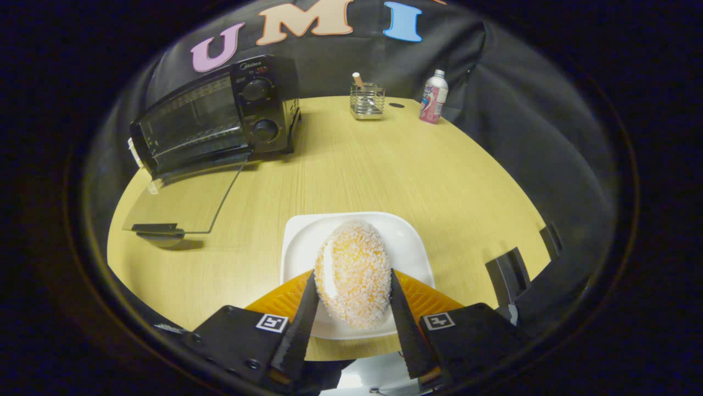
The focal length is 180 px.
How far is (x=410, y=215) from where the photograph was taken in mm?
220

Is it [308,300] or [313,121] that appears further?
[313,121]

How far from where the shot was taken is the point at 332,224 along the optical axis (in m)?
0.191

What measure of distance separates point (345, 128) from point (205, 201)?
1.012ft

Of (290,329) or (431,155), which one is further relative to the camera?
(431,155)

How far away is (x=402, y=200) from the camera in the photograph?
0.235 meters

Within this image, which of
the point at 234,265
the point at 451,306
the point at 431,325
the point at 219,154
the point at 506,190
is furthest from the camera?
the point at 506,190

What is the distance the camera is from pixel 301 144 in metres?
0.293

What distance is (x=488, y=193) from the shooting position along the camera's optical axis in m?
0.273

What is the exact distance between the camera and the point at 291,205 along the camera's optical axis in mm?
207

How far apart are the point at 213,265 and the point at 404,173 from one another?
30.2 centimetres

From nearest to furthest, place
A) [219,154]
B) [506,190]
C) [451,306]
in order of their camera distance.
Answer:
1. [451,306]
2. [219,154]
3. [506,190]

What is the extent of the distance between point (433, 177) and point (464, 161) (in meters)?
0.128

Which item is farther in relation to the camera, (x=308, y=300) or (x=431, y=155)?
(x=431, y=155)

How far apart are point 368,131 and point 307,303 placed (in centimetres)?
36.3

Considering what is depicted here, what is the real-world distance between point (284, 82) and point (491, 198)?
0.408 m

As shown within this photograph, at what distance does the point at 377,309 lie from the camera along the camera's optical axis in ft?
0.325

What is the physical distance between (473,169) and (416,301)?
34.6cm

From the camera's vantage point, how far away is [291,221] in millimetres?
187

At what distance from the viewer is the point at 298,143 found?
29.5cm

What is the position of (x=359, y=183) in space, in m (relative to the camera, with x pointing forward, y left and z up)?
(0.246, -0.005, 0.034)

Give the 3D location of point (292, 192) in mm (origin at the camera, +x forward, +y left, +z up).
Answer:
(221, 81, 19)

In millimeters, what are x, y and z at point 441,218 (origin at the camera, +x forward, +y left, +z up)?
(224, -115, -20)
